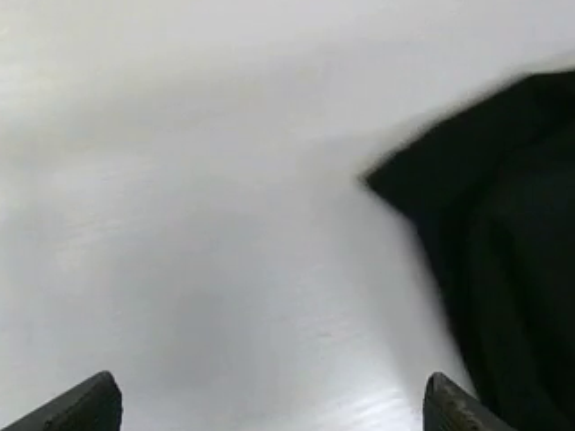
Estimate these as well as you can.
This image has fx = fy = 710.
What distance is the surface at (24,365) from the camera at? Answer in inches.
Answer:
Around 10.9 inches.
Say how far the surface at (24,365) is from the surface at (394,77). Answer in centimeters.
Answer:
approx 20.7 centimeters
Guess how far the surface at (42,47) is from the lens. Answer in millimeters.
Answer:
282 millimeters from the camera.
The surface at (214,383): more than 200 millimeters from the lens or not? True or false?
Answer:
true
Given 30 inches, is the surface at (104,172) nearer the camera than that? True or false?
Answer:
true
